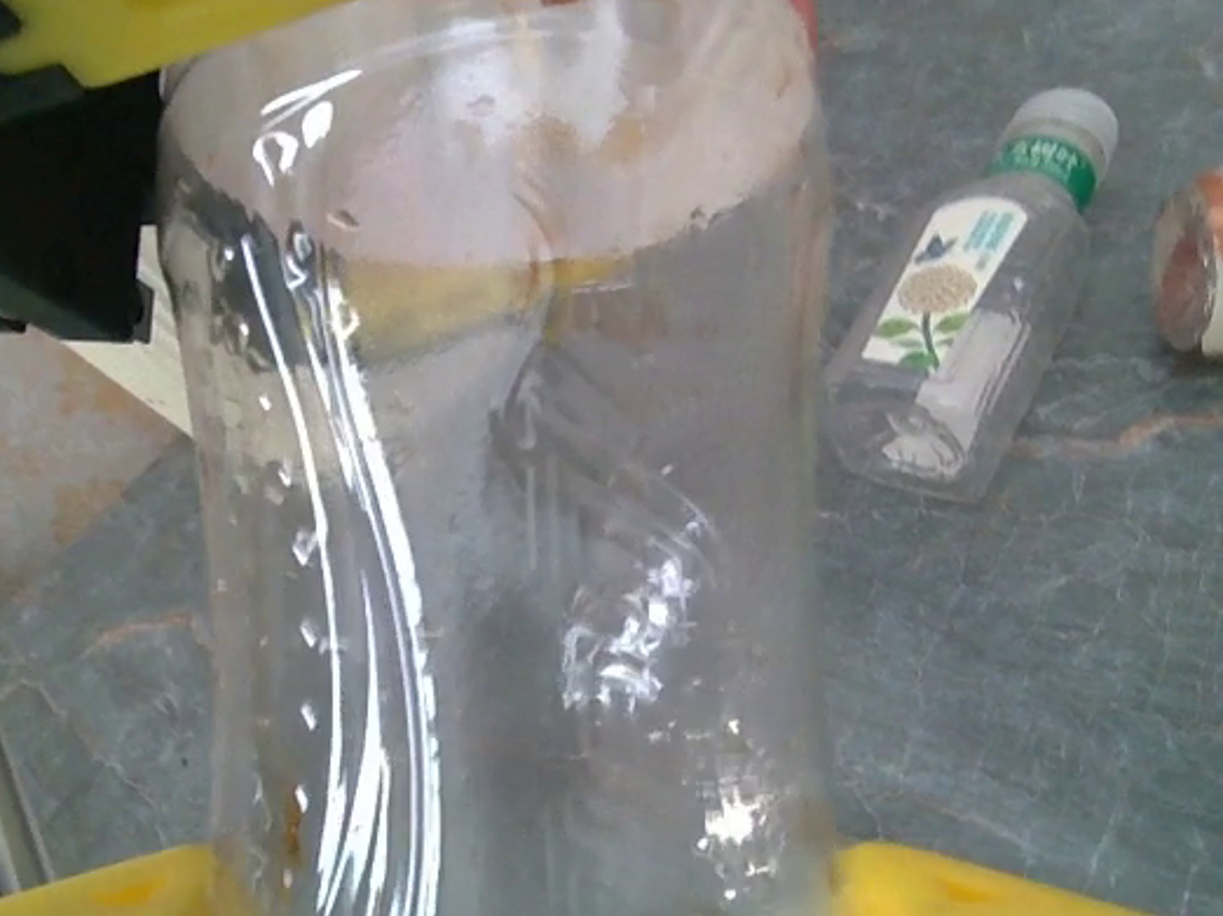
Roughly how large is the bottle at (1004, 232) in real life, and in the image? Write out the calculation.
Real size ~ 16.3 cm
Endpoints: (881, 479), (1076, 89)
Size in pixels = sqrt((1076 - 881)**2 + (479 - 89)**2) = 436 px
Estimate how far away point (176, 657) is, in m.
0.465
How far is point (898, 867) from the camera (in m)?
0.086
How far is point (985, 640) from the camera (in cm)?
29.8
